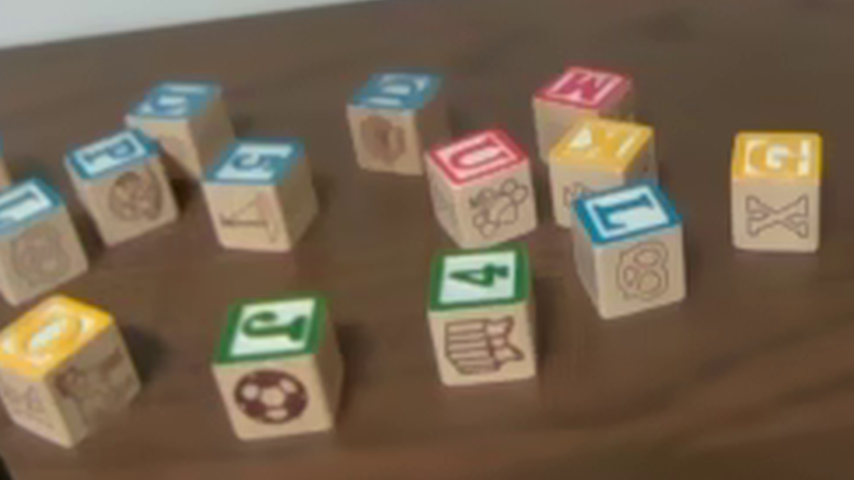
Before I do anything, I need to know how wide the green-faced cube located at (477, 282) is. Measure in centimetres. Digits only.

3.2

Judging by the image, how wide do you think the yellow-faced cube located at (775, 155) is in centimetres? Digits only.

3.0

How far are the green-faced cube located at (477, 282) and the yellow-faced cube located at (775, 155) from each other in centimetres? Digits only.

11.5

